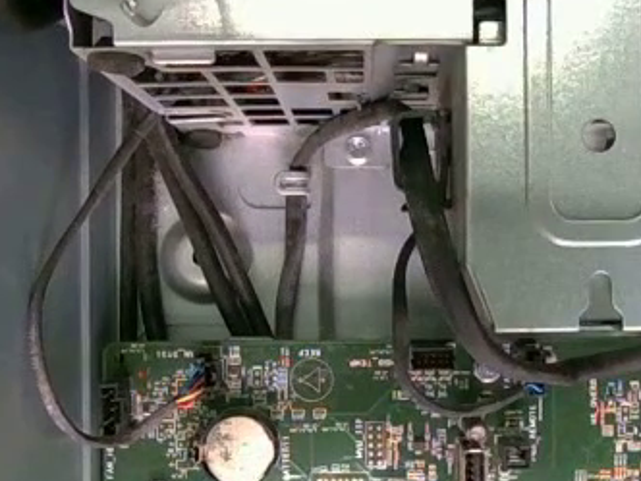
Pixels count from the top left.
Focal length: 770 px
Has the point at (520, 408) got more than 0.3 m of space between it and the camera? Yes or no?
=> No.
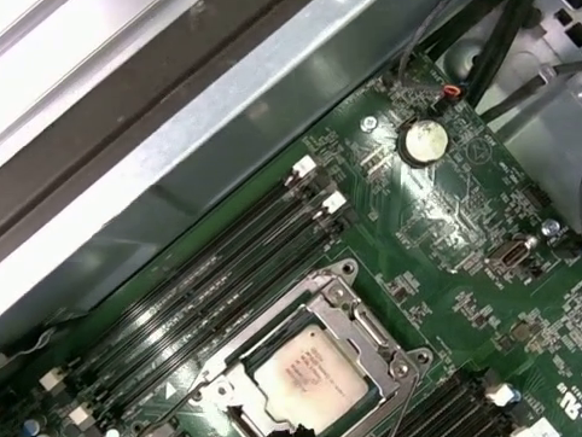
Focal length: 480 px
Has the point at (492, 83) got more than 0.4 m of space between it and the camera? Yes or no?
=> No.
